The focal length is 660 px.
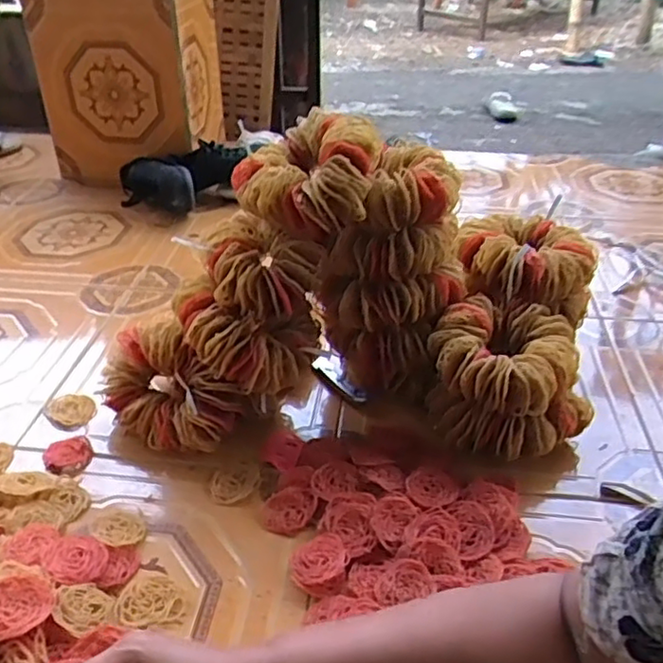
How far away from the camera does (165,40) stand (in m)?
1.365

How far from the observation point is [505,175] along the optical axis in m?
1.621

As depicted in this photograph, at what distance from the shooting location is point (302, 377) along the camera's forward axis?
79.3 centimetres

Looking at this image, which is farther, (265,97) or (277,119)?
(277,119)

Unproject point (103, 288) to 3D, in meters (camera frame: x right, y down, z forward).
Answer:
(-0.400, -0.076, 1.153)

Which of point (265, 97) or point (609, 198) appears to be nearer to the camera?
point (609, 198)

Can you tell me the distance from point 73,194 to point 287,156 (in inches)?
35.14

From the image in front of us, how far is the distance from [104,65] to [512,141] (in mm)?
1353

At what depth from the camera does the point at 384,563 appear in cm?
65.9

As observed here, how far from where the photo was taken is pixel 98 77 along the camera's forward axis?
56.56 inches

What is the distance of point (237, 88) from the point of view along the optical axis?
1.805 m

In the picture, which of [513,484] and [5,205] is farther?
[5,205]

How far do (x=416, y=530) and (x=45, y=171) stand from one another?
1.365 meters

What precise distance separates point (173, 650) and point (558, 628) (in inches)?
9.58

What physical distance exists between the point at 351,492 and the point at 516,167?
117.5 cm

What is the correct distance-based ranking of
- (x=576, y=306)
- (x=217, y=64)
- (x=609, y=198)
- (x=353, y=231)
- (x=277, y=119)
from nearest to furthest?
1. (x=353, y=231)
2. (x=576, y=306)
3. (x=609, y=198)
4. (x=217, y=64)
5. (x=277, y=119)

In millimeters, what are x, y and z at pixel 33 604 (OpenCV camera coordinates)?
(-268, 246, 591)

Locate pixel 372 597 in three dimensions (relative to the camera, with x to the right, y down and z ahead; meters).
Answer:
(0.040, 0.255, 0.631)

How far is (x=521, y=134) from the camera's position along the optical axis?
89.25 inches

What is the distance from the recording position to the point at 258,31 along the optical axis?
172.1cm

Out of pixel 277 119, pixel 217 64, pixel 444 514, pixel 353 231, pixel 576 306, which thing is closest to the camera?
pixel 444 514

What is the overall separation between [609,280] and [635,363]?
236mm

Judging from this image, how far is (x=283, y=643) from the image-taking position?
42.6 centimetres
